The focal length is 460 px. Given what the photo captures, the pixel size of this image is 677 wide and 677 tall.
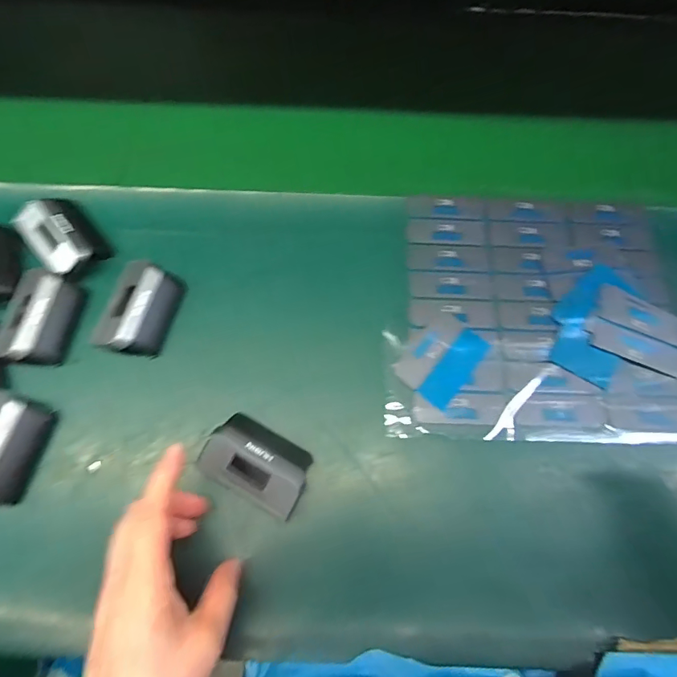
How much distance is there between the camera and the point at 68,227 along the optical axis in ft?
1.215

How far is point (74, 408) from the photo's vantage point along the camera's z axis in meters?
0.354

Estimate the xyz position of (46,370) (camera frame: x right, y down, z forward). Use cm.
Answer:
(-22.9, 2.5, 35.6)

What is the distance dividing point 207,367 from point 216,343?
0.021 m

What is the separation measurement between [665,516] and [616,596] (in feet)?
0.227

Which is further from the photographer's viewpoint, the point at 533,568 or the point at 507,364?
the point at 507,364

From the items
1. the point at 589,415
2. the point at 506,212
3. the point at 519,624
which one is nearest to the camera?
the point at 519,624

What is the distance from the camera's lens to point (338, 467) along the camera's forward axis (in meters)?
0.342

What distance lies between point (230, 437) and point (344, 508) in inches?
3.81

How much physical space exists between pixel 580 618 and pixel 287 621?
0.194 metres

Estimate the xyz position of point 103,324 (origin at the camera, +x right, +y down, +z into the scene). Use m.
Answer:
(-0.184, -0.012, 0.353)

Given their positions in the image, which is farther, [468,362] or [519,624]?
[468,362]

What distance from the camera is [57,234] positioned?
1.194ft

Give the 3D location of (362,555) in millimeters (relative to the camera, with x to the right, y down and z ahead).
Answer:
(16, 149, 325)

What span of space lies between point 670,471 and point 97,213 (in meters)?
0.506

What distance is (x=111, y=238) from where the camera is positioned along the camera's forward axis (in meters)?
0.388

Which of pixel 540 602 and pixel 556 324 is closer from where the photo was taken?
pixel 540 602

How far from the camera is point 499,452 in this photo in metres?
0.356

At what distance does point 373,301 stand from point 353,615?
22.3 cm

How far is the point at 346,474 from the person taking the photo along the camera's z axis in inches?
13.42

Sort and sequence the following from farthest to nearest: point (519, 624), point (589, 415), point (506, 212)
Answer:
1. point (506, 212)
2. point (589, 415)
3. point (519, 624)

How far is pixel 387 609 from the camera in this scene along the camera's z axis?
0.312 metres

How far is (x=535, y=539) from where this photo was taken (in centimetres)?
33.8
